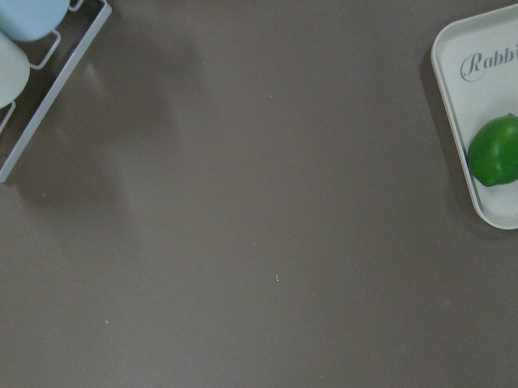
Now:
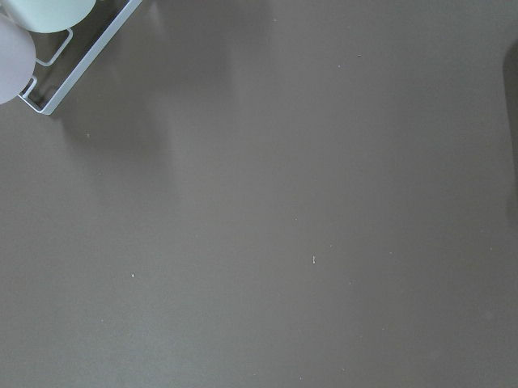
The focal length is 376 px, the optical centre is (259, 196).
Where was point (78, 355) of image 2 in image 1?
out of view
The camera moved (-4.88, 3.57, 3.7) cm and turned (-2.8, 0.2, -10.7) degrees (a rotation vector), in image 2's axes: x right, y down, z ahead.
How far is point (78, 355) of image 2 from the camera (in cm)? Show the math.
In image 1: out of view, so can't triangulate
Depth ≈ 40.0 cm
